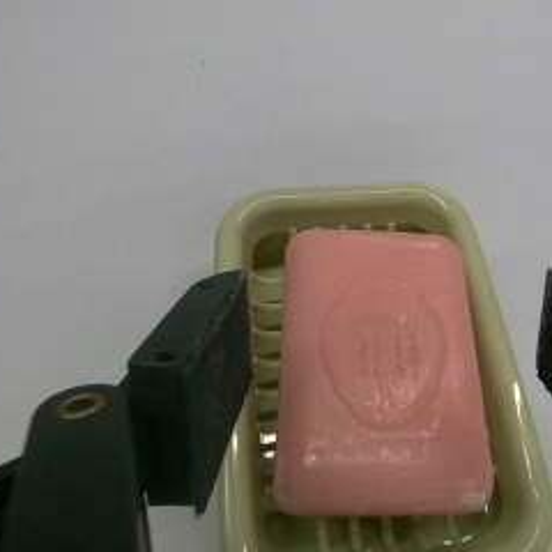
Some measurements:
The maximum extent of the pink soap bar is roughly 7.7 cm.
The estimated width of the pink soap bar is 5.2 cm.
